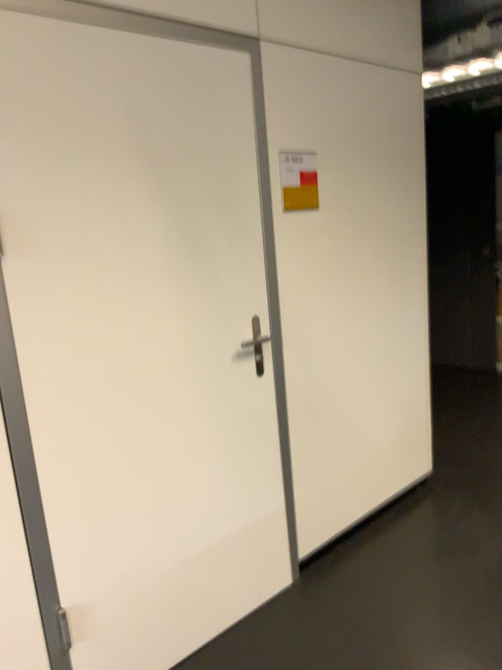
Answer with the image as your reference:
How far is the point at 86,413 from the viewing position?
5.38 feet

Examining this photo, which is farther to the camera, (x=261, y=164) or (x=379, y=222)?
(x=379, y=222)

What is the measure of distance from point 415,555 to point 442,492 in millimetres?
600

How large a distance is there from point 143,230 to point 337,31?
124cm

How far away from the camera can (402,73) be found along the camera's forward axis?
259 centimetres

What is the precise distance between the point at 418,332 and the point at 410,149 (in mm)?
901

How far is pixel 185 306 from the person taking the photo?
186 cm

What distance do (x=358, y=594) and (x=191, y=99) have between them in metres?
1.91

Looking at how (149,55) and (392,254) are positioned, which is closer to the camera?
(149,55)

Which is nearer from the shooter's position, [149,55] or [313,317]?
[149,55]

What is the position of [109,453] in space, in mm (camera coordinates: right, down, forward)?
(-429, 361, 1703)

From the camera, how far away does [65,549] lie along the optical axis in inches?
64.1

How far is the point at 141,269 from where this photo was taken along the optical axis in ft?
5.67

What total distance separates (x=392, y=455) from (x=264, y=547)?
3.04ft

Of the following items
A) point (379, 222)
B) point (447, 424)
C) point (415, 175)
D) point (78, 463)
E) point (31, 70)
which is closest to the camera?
point (31, 70)

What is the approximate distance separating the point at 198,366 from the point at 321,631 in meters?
1.06

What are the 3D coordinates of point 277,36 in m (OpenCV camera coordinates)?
(0.09, -1.07, 2.04)

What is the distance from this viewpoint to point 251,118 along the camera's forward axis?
6.49 ft

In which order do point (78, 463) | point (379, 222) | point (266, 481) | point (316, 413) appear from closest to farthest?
point (78, 463) → point (266, 481) → point (316, 413) → point (379, 222)

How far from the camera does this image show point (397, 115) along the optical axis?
2604mm

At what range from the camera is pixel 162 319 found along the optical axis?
1.80m

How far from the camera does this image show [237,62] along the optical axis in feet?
6.29

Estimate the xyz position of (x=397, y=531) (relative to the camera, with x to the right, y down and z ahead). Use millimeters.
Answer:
(674, 919, 2619)
